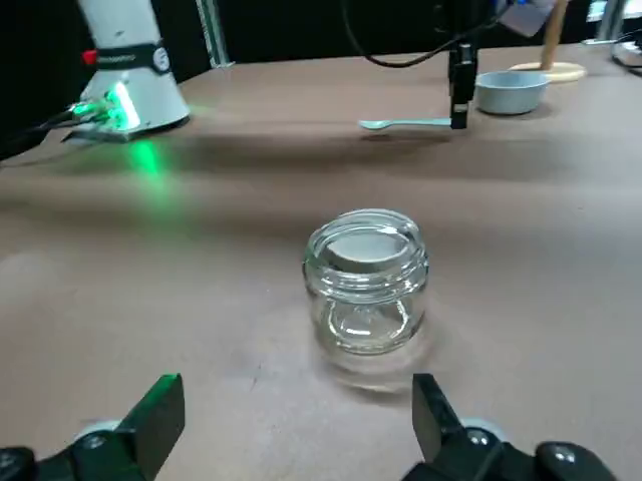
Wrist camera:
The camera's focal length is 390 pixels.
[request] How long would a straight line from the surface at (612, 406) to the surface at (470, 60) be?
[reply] About 17.2 inches.
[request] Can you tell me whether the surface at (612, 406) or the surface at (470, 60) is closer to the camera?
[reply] The surface at (612, 406).
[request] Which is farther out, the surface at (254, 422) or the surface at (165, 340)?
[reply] The surface at (165, 340).
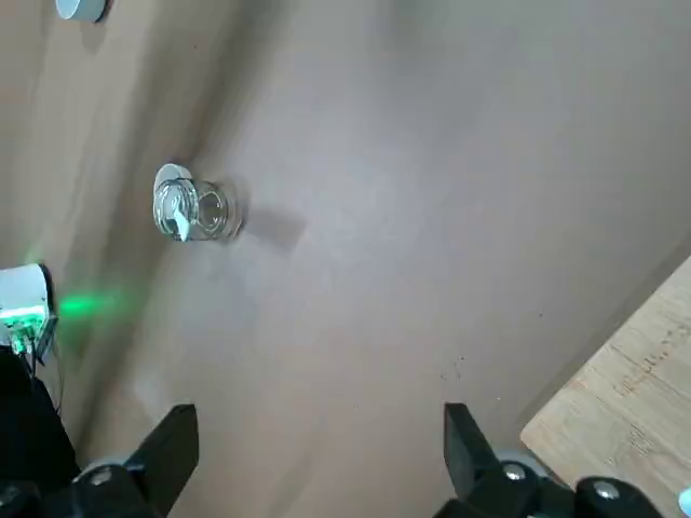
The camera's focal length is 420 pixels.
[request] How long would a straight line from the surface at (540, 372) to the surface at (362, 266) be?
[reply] About 7.8 inches.
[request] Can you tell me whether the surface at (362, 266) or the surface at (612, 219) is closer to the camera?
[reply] The surface at (612, 219).
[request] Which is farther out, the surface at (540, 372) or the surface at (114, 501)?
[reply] The surface at (540, 372).
